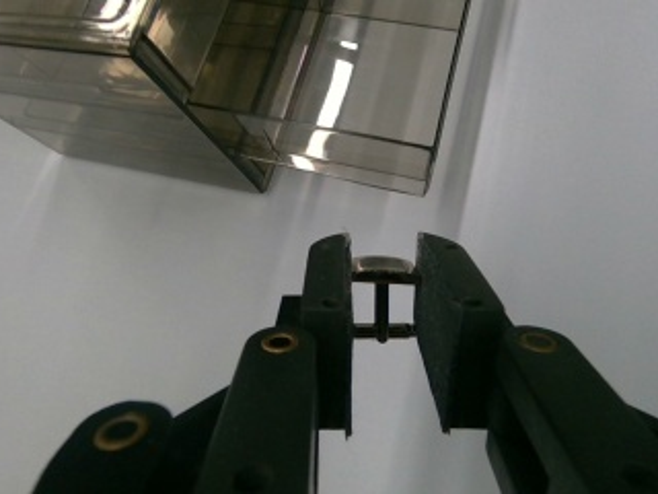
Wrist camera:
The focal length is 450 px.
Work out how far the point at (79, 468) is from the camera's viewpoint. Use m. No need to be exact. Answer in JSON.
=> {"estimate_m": 0.05}
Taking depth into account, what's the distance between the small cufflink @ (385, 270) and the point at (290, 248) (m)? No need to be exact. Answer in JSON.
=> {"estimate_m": 0.12}
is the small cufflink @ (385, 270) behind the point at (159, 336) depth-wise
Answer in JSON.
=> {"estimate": false}
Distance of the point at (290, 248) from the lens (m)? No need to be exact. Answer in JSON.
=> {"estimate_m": 0.21}
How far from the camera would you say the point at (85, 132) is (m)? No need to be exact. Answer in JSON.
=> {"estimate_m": 0.21}
